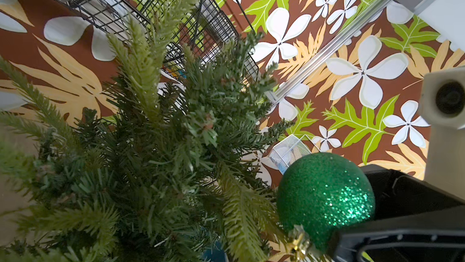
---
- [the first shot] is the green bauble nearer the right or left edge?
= right
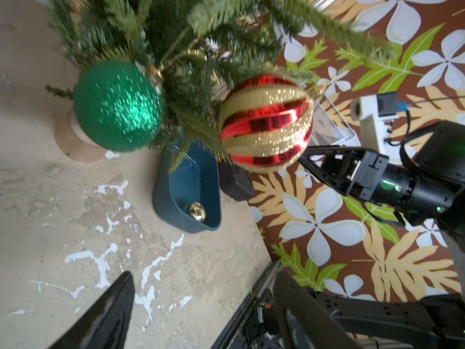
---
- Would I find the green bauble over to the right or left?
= left
